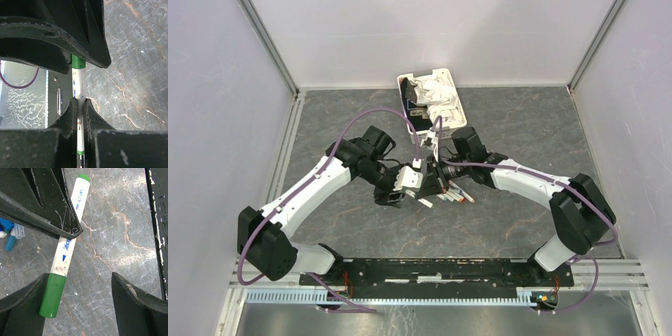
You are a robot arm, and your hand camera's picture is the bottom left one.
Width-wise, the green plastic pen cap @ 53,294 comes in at 1.2 centimetres.
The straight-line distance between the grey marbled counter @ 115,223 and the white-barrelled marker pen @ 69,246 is 18.2 centimetres.
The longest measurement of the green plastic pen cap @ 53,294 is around 3.0 centimetres.
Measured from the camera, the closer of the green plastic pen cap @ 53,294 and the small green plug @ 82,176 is the green plastic pen cap.
